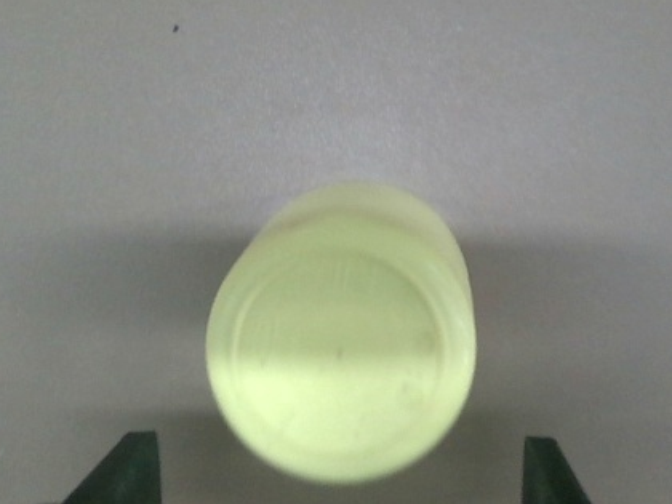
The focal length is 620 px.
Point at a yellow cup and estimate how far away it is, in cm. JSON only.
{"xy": [343, 332], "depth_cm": 12.4}
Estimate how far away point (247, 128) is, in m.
0.205
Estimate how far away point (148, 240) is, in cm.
20.6
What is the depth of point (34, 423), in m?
0.208
